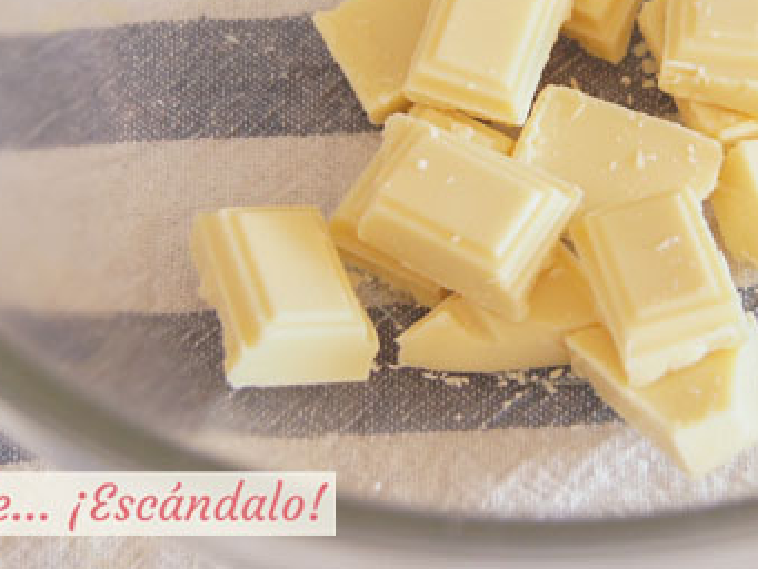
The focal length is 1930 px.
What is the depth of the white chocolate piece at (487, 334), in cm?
27.9
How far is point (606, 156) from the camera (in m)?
0.332
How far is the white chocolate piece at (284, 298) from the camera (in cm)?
32.9
